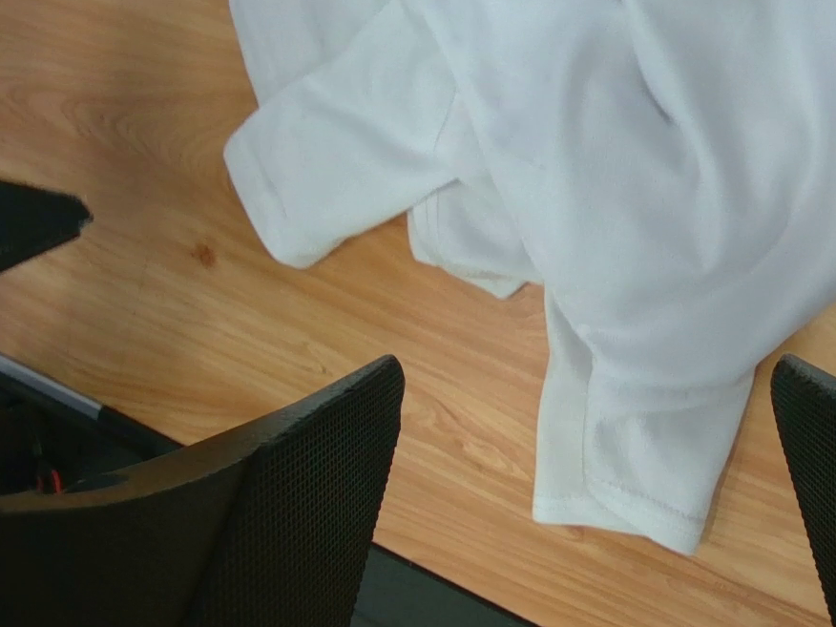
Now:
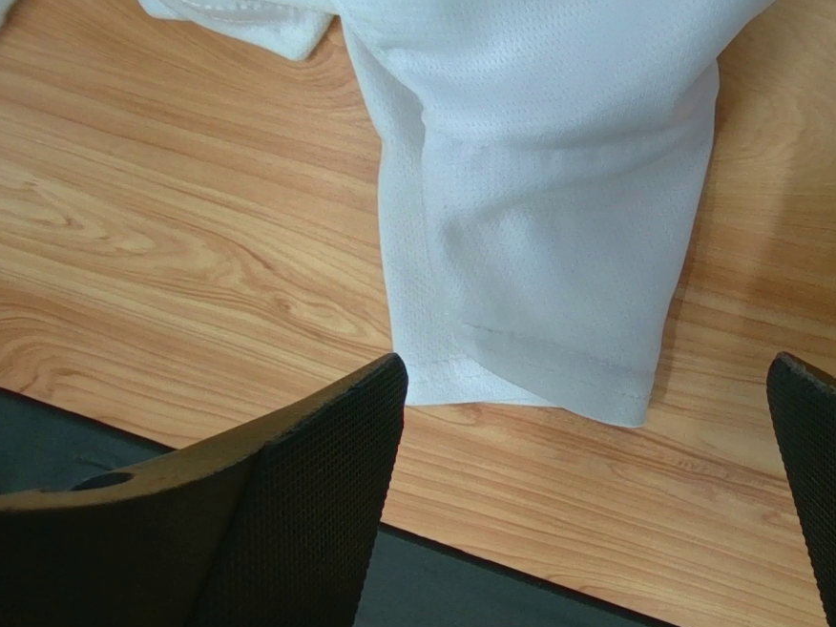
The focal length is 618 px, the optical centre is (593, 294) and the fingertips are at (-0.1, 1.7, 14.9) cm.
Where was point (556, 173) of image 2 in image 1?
[666, 400]
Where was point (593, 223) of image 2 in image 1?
[679, 429]
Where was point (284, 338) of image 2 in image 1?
[455, 466]
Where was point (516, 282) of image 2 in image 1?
[630, 457]
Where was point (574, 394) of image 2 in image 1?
[652, 528]
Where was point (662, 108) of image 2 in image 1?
[737, 372]
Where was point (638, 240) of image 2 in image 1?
[705, 440]
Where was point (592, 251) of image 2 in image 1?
[677, 444]
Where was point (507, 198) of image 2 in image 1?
[634, 411]
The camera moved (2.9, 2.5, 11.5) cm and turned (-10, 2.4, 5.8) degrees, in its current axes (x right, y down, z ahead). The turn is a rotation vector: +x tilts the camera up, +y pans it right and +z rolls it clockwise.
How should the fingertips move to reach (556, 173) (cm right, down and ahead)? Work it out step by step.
Same point in image 1: (666, 400)
Lens distortion: small
With the camera's turn undone = (666, 400) rotated by (10, -2.4, -5.8) degrees = (644, 285)
Disparity in y = 285 − 173 = 112 px
Pixels from centre = 285 − 294 = -9 px
Depth = (focal length × move down − pixels from centre × move ahead) / disparity = (618 × 2.5 − (-9) × 11.5) / 112 = (1545 − (-103.5)) / 112 = 1648.5 / 112 = 14.7 cm
Right of the camera = (x − centre x) × depth / focal length = (556 − 593) × 14.7 / 618 = -0.9 cm
Down from the camera = (y − centre y) × depth / focal length = (173 − 294) × 14.7 / 618 = -2.9 cm
Offset = (right, down, depth) − fingertips = (-0.9, -2.9, 14.7) − (-0.1, 1.7, 14.9) = (-0.8, -4.6, -0.2) cm
Would closing now pinch that exact spot? no
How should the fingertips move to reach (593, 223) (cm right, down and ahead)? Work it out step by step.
Same point in image 1: (679, 429)
Lens distortion: small
With the camera's turn undone = (679, 429) rotated by (10, -2.4, -5.8) degrees = (659, 311)
Disparity in y = 311 − 223 = 88 px
Pixels from centre = 311 − 294 = 17 px
Depth = (focal length × move down − pixels from centre × move ahead) / disparity = (618 × 2.5 − 17 × 11.5) / 88 = (1545 − 195.5) / 88 = 1349.5 / 88 = 15.3 cm
Right of the camera = (x − centre x) × depth / focal length = (593 − 593) × 15.3 / 618 = 0.0 cm
Down from the camera = (y − centre y) × depth / focal length = (223 − 294) × 15.3 / 618 = -1.8 cm
Offset = (right, down, depth) − fingertips = (0.0, -1.8, 15.3) − (-0.1, 1.7, 14.9) = (0.1, -3.5, 0.4) cm
Would closing now pinch that exact spot? no
